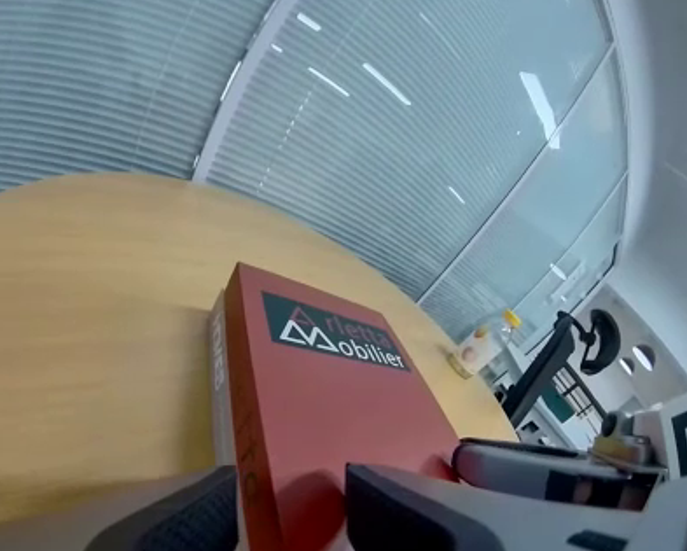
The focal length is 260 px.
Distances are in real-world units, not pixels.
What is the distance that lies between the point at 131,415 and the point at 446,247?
1.250 metres

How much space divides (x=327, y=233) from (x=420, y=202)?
36.8 cm

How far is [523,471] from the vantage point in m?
0.109

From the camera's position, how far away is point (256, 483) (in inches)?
3.59

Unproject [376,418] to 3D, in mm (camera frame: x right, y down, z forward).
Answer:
(22, 82, 140)

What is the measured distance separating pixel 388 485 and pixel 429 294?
1335 mm

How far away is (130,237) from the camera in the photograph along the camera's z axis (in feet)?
0.869

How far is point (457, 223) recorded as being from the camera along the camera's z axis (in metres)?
1.128

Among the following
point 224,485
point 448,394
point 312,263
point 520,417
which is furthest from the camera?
point 520,417

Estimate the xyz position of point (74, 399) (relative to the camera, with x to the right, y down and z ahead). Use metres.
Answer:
(-0.157, 0.065, 0.094)

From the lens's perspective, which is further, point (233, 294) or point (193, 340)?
point (193, 340)

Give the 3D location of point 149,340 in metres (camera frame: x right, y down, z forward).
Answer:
(-0.151, 0.045, 0.168)

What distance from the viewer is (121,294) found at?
18.6cm

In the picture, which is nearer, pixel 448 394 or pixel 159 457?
pixel 159 457

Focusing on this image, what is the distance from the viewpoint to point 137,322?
0.569 feet

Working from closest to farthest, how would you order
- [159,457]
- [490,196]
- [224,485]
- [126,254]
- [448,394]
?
[224,485] < [159,457] < [126,254] < [448,394] < [490,196]

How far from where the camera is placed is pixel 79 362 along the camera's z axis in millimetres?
114

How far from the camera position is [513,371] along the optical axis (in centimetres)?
126.4

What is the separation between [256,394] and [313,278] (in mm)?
362

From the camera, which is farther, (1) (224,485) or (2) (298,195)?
(2) (298,195)

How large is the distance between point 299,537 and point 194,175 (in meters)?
0.735

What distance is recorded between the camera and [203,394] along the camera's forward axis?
158 millimetres

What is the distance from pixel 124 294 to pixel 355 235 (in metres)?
0.818
